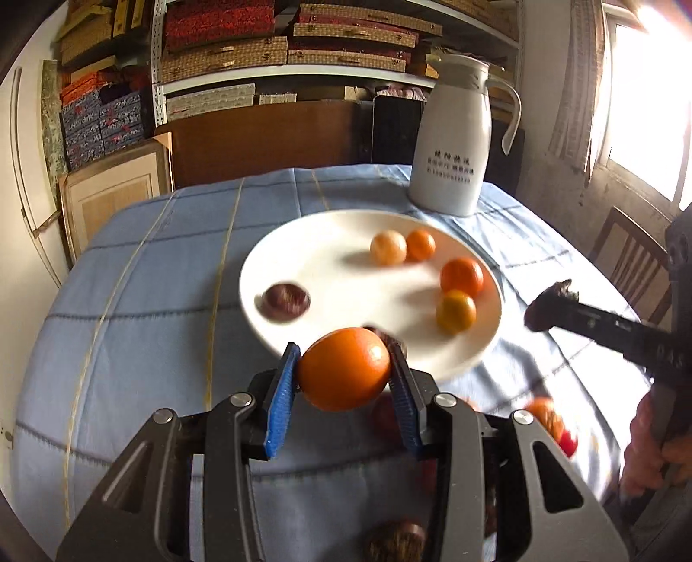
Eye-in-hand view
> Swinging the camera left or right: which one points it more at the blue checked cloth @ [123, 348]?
Left
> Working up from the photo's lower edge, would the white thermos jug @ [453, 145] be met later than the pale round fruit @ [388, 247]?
Yes
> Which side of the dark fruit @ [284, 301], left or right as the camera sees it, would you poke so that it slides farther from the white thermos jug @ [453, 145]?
Right
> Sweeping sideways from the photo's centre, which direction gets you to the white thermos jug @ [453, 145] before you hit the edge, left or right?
Right
